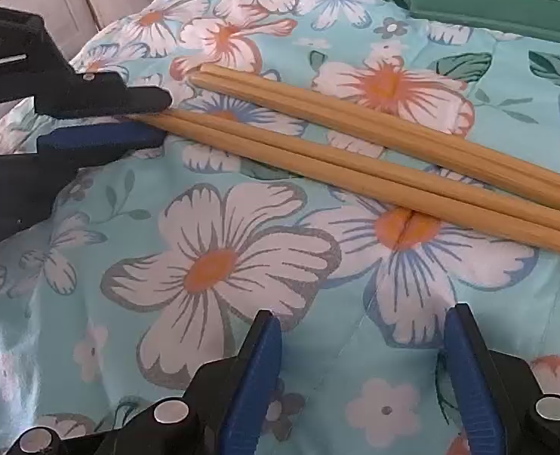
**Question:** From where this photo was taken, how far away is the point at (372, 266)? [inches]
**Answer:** 4.8 inches

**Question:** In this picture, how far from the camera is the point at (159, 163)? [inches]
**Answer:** 7.1 inches

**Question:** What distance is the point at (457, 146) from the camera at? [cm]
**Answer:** 13.8 centimetres

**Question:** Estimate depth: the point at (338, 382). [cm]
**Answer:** 10.5 centimetres

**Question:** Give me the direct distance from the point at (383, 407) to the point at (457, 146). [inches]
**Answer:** 3.4 inches

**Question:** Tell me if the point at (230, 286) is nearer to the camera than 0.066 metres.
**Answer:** no

